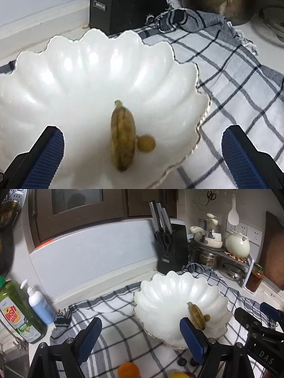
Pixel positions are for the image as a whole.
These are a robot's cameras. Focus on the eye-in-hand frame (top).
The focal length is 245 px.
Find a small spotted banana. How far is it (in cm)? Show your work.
Pixel: (122, 134)
Edge pixels: (111, 136), (136, 135)
Apparent span = sqrt((136 - 111)^2 + (136 - 135)^2) = 25 px
True span: about 3.0 cm
Depth = focal length * true span / apparent span = 245 * 3.0 / 25 = 29.4 cm
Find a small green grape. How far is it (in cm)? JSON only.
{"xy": [146, 143], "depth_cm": 28.4}
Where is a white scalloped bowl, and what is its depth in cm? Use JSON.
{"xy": [83, 75], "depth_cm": 38.1}
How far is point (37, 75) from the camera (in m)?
0.35
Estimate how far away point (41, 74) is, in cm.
35.8
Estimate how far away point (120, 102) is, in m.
0.35
